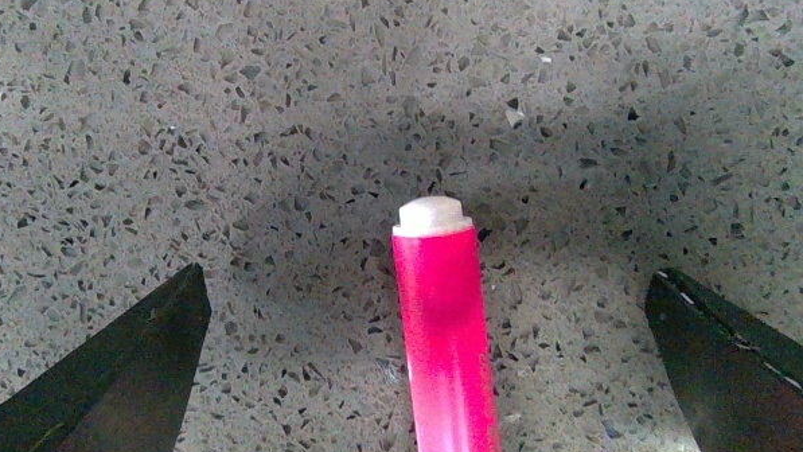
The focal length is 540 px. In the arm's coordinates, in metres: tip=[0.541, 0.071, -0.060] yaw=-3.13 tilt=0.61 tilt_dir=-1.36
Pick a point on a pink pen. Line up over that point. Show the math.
Pink pen: at (447, 358)
Where the gripper would land: (415, 282)
Error right in the image ≈ 0.006 m
Error up in the image ≈ -0.013 m
Image right, in the arm's axes = (cos(yaw), sin(yaw)) = (cos(-3.13), sin(-3.13)) = (-1.000, -0.012)
Image up, in the arm's axes = (-sin(yaw), cos(yaw)) = (0.012, -1.000)
Move = error right · image right + error up · image up = 0.006 · (-1.000, -0.012) + (-0.013) · (0.012, -1.000) = (-0.006, 0.013) m
Target = tip + move = (0.541, 0.071) + (-0.006, 0.013) = (0.535, 0.084) m
Length of the move = √((-0.006)² + 0.013²) = 0.014 m
Lined up before the move (within 0.02 m)? 0.014 < 0.02, so yes
